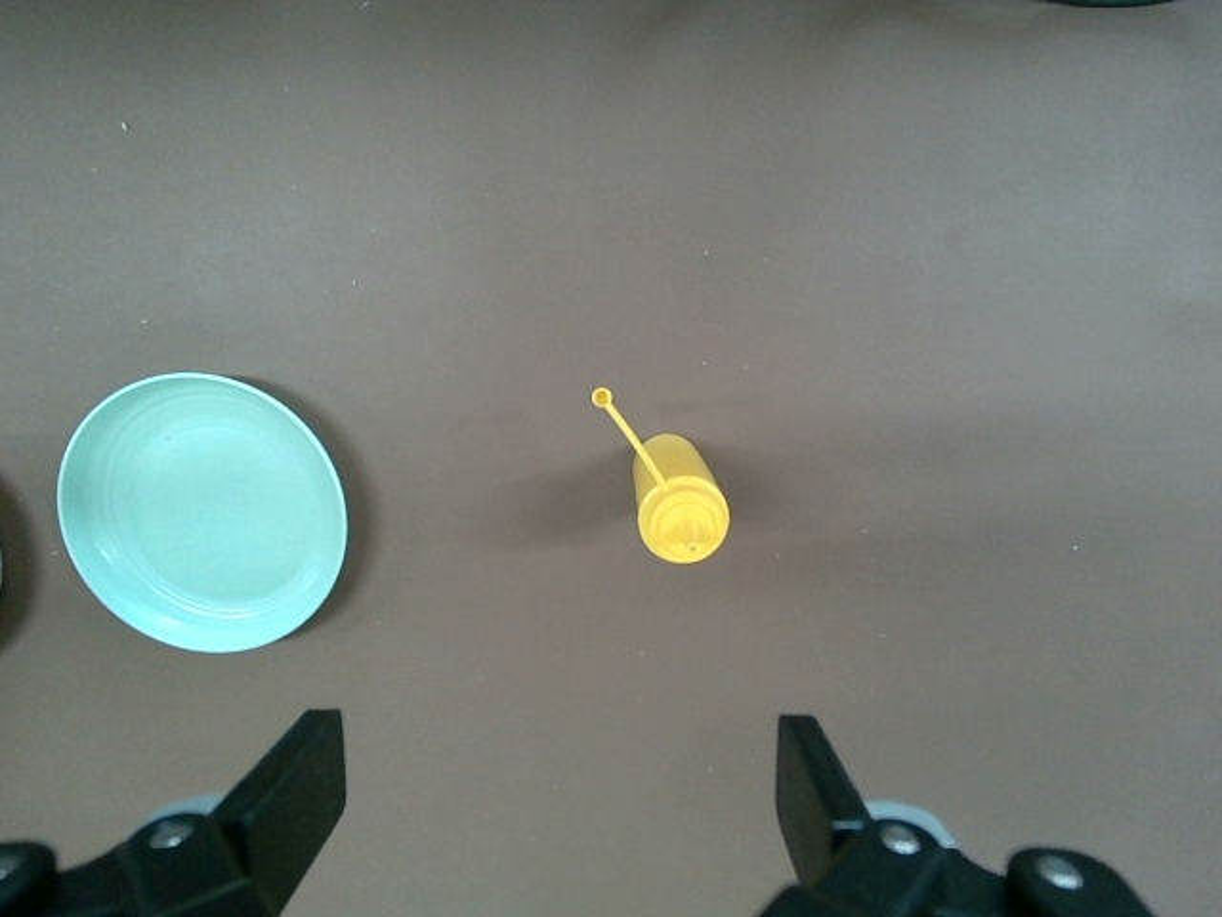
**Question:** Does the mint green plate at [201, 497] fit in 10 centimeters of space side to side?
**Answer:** no

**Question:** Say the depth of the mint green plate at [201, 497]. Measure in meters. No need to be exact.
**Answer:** That's 0.52 meters.

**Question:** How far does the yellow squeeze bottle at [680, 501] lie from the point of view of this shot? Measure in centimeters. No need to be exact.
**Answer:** I'd estimate 38 centimeters.

